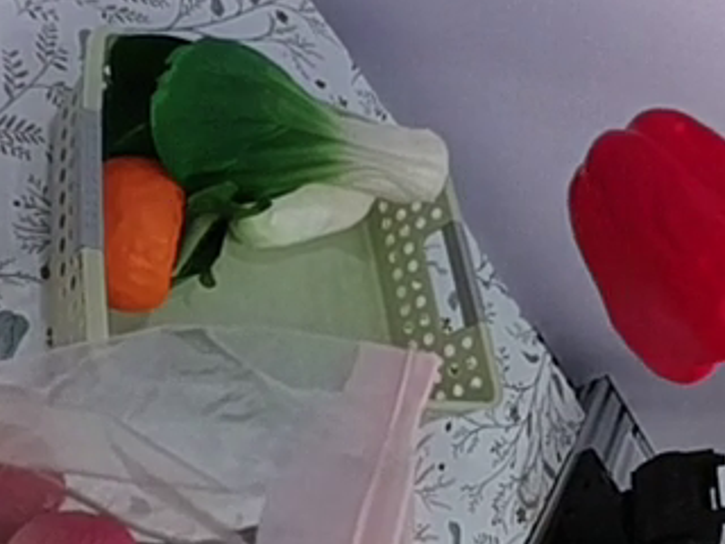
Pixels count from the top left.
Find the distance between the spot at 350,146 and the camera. It's 18.3 in away.
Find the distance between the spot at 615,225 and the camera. It's 10.1 in away.
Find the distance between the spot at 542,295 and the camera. It's 31.0 in away.
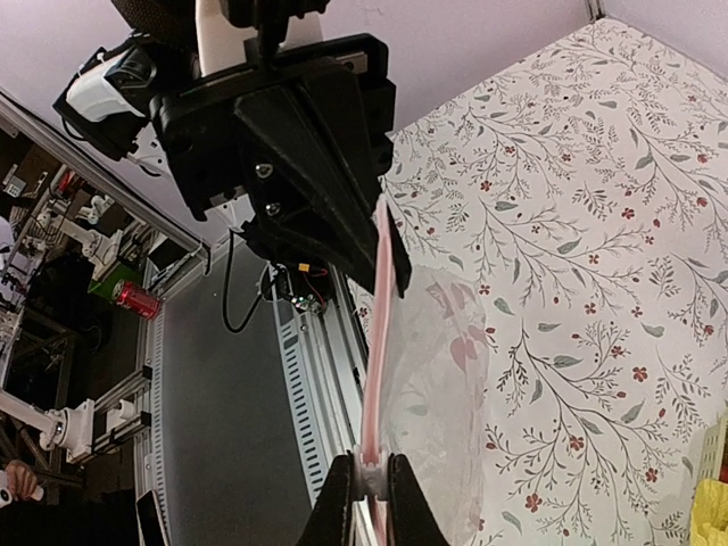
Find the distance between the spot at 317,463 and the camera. It's 18.0 in away.
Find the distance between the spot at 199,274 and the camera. It's 32.0 in away.
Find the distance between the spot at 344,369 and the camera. It's 20.1 in away.
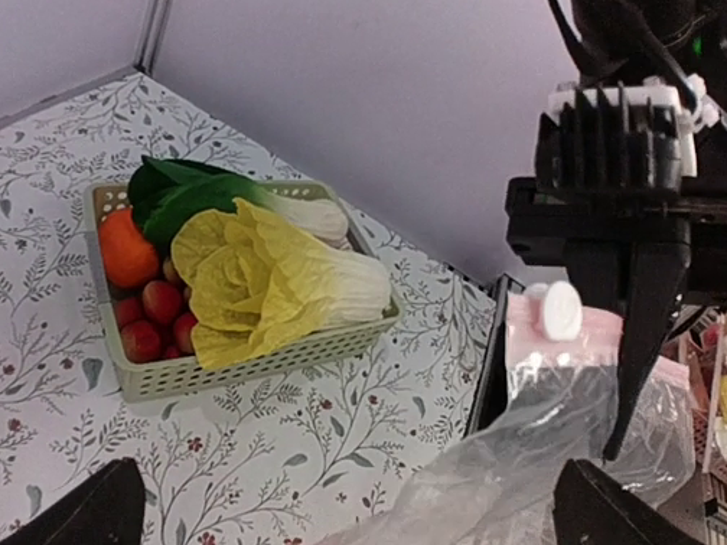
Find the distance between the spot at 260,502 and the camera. It's 15.3 in away.
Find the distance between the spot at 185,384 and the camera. It's 15.9 in away.
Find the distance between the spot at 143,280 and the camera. It's 16.8 in away.
